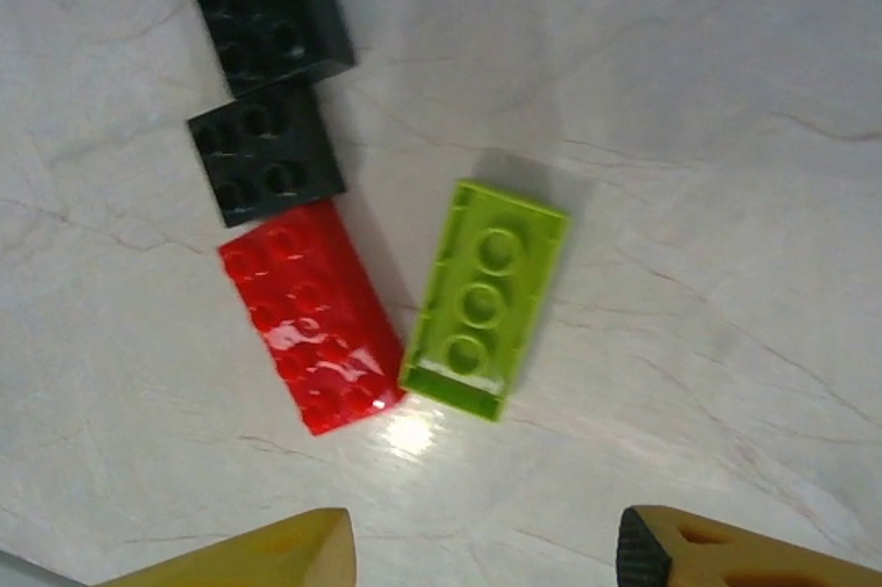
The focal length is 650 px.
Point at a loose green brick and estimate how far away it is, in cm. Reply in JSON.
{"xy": [485, 298], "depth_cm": 18.1}
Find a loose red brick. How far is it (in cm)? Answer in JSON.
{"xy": [310, 314], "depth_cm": 18.2}
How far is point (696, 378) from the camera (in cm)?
18.4
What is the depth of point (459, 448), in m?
0.206
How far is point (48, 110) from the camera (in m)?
0.209
